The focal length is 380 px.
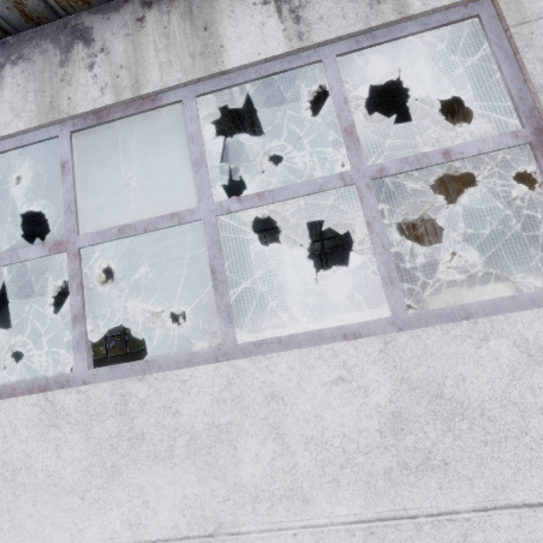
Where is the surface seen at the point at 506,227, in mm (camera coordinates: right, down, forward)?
(3297, -662, 5762)

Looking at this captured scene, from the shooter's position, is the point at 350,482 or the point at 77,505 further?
the point at 77,505

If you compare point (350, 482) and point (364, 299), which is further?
point (364, 299)

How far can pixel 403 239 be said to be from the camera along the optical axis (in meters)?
11.5

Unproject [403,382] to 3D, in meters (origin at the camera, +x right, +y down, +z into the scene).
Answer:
(0.75, 0.63, 2.42)

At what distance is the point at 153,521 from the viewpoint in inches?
97.9

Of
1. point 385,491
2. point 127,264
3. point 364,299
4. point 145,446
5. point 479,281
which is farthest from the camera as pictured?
point 364,299

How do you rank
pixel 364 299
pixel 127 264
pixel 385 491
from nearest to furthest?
1. pixel 385 491
2. pixel 127 264
3. pixel 364 299

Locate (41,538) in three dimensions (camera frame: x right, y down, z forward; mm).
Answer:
(-1500, 1715, 2551)

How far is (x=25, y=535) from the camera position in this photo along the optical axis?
256 cm

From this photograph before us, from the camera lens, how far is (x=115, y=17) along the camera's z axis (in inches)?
116

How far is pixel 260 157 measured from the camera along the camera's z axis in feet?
25.6

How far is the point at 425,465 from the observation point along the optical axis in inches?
92.9

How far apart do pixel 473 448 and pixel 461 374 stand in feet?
1.27

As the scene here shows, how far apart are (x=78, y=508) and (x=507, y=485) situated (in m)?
2.53

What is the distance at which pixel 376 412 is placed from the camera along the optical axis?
7.92ft

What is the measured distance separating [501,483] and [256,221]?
37.8ft

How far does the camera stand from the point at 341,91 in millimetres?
2713

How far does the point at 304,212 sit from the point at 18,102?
10.8 metres

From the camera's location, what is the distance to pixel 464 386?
2380 millimetres

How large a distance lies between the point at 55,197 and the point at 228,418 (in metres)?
7.07

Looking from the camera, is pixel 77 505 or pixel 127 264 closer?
pixel 77 505

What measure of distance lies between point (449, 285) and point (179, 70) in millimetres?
7574
